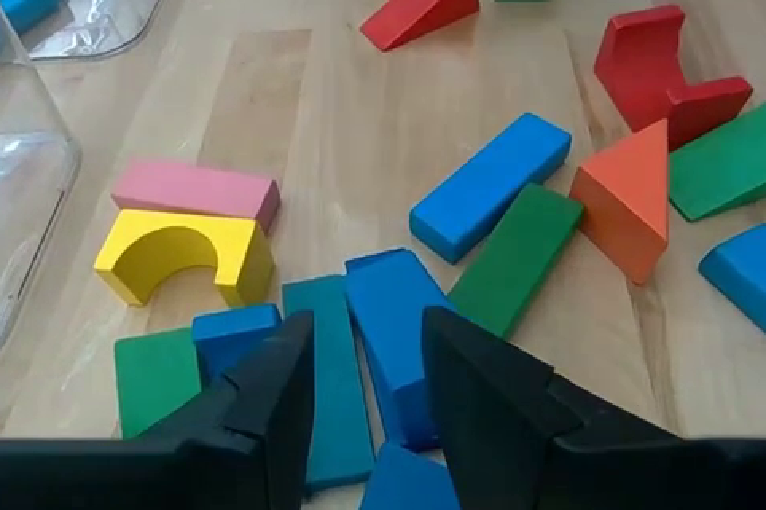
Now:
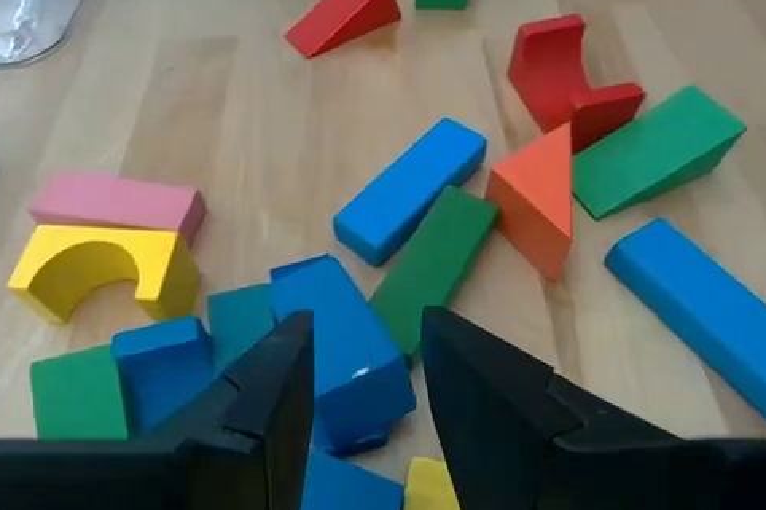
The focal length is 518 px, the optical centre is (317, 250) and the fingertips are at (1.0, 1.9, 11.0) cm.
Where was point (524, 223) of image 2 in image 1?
[612, 224]
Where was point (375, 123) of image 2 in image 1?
[451, 118]
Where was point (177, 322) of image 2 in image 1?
[254, 309]
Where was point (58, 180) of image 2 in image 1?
[139, 167]
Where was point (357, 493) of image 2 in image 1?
[430, 487]
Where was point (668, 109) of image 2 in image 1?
out of view
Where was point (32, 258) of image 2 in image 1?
[116, 242]
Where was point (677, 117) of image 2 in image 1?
out of view
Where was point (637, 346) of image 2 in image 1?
[734, 356]
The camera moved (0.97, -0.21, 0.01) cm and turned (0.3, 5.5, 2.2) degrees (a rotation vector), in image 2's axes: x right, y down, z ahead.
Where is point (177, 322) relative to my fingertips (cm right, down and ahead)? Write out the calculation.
In image 1: (254, 309)
Lens distortion: small
Without the rotation = (254, 309) rotated by (-0.3, -5.5, -2.2) degrees = (205, 316)
Parallax in x = 205 - 177 = 28 px
Pixels from centre = 205 - 317 = -112 px
Depth = (focal length * move right - pixels from centre * move ahead) / parallax = (518 * 0.97 - (-112) * 0.01) / 28 = (502.46 - (-1.12)) / 28 = 503.58 / 28 = 18.0 cm
Right of the camera = (x - centre x) * depth / focal length = (177 - 317) * 18.0 / 518 = -4.9 cm
Down from the camera = (y - centre y) * depth / focal length = (322 - 250) * 18.0 / 518 = 2.5 cm
Offset = (right, down, depth) - fingertips = (-4.9, 2.5, 18.0) - (1.0, 1.9, 11.0) = (-5.9, 0.6, 7.0) cm
If I closed now, would that point be between the fingertips? no
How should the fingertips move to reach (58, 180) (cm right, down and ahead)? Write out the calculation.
In image 1: (139, 167)
Lens distortion: small, but the point shifts too little to triangulate reliably
Estimated depth ≈ 23.2 cm
Right of the camera = (x - centre x) * depth / focal length = (58 - 317) * 23.2 / 518 = -11.6 cm
Down from the camera = (y - centre y) * depth / focal length = (180 - 250) * 23.2 / 518 = -3.1 cm
Offset = (right, down, depth) - fingertips = (-11.6, -3.1, 23.2) - (1.0, 1.9, 11.0) = (-12.6, -5.0, 12.2) cm
If I closed now, would that point be between the fingertips? no
